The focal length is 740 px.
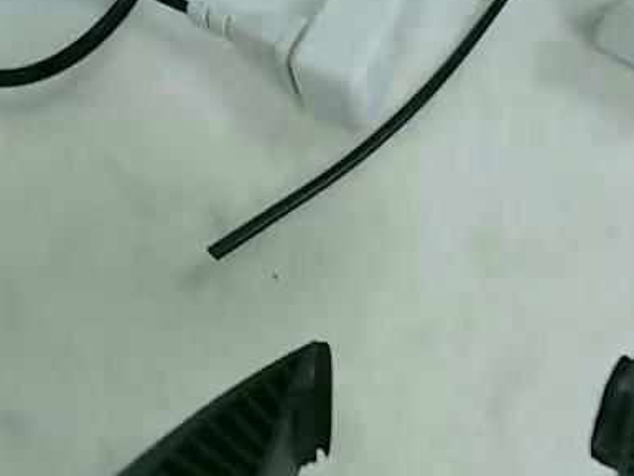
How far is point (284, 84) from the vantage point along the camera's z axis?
0.749 ft

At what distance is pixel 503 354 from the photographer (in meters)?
0.20

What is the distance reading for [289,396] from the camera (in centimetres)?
11.8

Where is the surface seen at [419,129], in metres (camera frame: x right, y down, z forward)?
(0.030, -0.032, 0.221)

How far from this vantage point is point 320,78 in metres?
0.20

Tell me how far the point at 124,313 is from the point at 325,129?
79 mm

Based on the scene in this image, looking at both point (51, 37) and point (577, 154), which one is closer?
point (577, 154)

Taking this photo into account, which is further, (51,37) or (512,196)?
(51,37)

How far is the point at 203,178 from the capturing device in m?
0.23

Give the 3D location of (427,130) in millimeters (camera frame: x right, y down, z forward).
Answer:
(33, -32, 220)

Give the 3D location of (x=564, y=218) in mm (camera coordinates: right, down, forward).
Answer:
(71, -6, 210)

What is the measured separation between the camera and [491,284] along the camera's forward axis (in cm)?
20.8

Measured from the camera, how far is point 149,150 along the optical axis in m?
0.23

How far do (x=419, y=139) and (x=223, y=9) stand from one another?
7.2 centimetres

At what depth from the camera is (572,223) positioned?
0.686ft

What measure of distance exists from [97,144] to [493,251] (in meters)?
0.12

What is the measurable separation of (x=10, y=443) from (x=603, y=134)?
190 mm

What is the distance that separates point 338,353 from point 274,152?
6.3 cm

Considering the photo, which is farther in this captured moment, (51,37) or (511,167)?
(51,37)

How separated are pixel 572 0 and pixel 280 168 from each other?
0.10 metres

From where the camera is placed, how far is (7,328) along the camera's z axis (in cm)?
22.0
